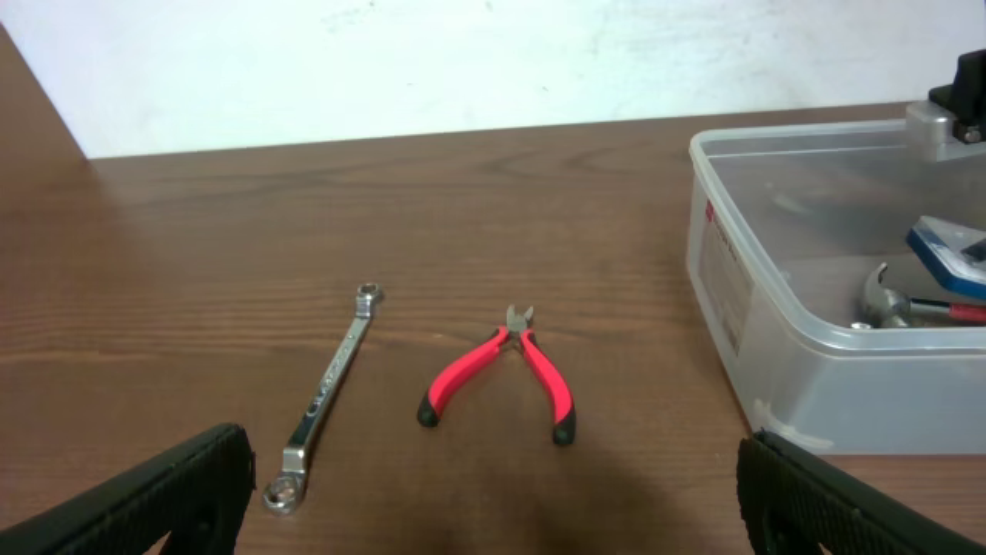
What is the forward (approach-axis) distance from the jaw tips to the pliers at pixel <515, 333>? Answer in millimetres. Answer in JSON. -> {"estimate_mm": 205}
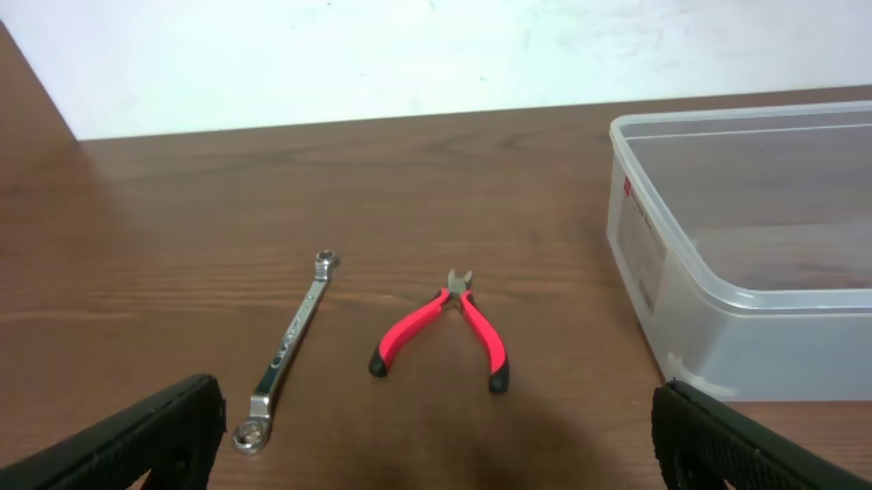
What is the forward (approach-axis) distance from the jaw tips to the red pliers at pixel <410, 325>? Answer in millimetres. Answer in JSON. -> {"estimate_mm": 174}
